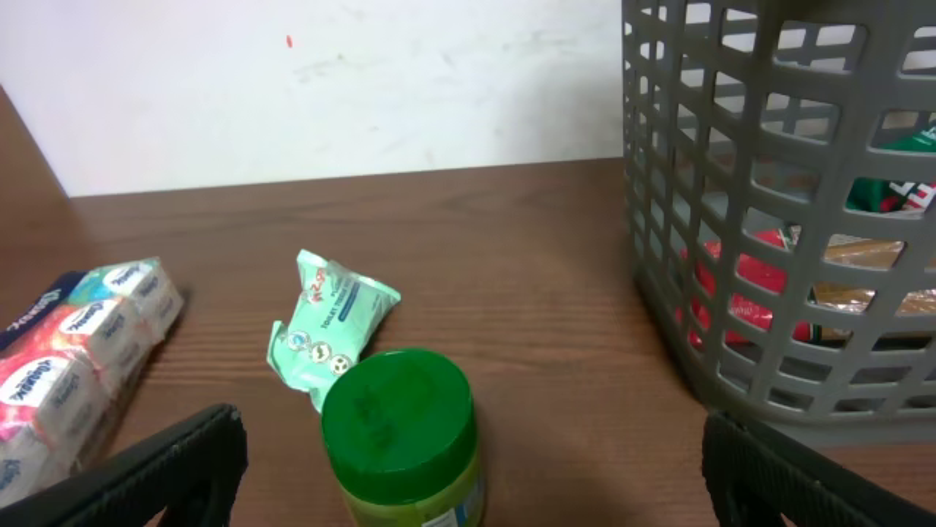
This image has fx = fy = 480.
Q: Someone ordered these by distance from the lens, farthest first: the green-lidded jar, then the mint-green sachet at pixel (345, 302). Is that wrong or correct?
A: wrong
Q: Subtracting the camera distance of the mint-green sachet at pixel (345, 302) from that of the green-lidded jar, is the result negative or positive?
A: negative
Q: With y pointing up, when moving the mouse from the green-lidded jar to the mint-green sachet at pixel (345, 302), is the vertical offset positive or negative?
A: positive
